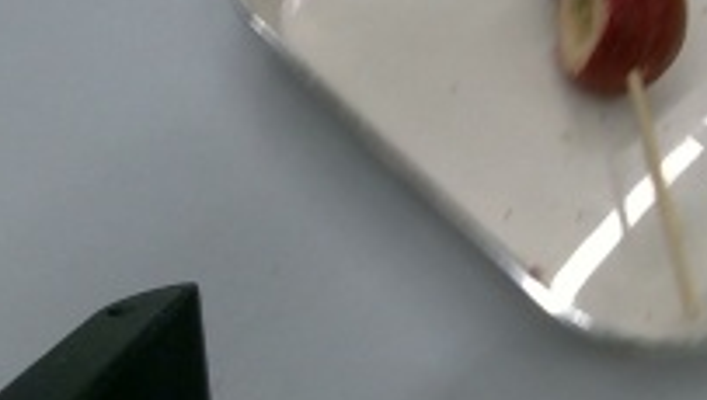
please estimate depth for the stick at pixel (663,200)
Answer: The z-distance from the camera to the stick at pixel (663,200) is 16 cm.
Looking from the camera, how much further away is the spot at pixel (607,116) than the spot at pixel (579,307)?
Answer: The spot at pixel (607,116) is more remote from the camera than the spot at pixel (579,307) by 2 cm.
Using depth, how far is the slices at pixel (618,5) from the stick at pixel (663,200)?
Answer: The 3D distance between the slices at pixel (618,5) and the stick at pixel (663,200) comes to 4 cm.
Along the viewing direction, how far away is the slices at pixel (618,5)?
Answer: The image puts the slices at pixel (618,5) at a depth of 16 cm.
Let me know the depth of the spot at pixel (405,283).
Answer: In camera coordinates, the spot at pixel (405,283) has a depth of 16 cm.
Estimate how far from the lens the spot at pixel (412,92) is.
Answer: The range from the camera to the spot at pixel (412,92) is 18 cm.
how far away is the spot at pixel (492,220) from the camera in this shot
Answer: The distance from the camera to the spot at pixel (492,220) comes out to 16 cm.
